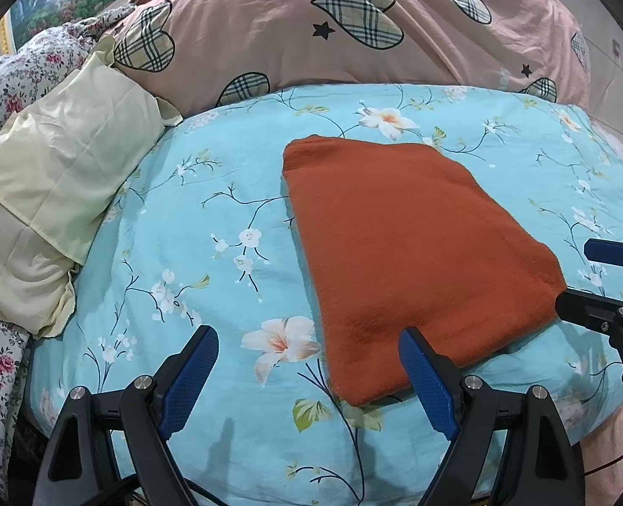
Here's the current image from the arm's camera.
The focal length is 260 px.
**Question:** How much distance separates the camera from the spot at <505, 137>?
(A) 1126 mm
(B) 350 mm
(C) 628 mm
**Answer:** B

**Question:** does the spot at <93, 176> sit further than 600 mm away from the lens
(A) No
(B) Yes
**Answer:** A

**Question:** What is the depth value of the spot at <389, 295>?
(A) 92 mm
(B) 22 mm
(C) 45 mm
(D) 191 mm
**Answer:** D

